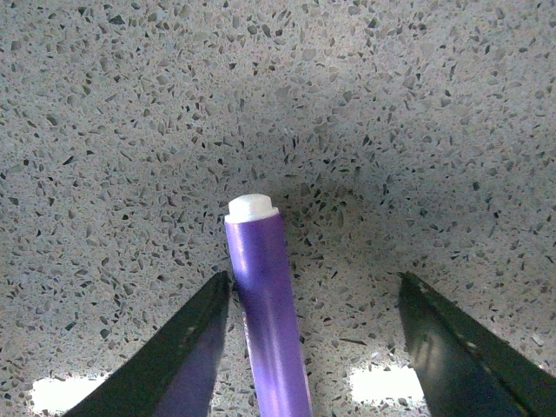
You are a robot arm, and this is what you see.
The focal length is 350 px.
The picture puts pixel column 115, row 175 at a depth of 10.1 cm.
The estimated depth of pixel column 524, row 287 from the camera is 10.1 cm.
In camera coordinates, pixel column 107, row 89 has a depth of 9.9 cm.
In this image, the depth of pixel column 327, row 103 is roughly 9.7 cm.
